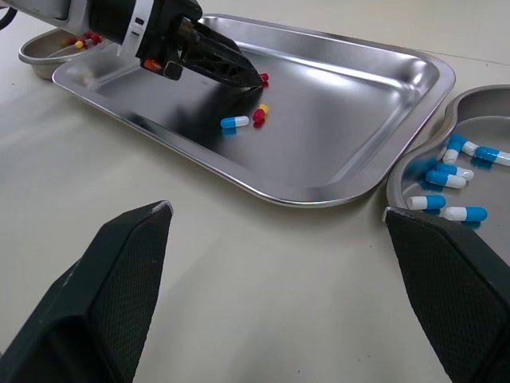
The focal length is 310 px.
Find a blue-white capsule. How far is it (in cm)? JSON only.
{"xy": [470, 215], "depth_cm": 15.5}
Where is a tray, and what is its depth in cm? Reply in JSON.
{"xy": [349, 100], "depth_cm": 25.6}
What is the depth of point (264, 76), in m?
0.29
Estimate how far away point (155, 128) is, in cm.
20.8
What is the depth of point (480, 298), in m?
0.06
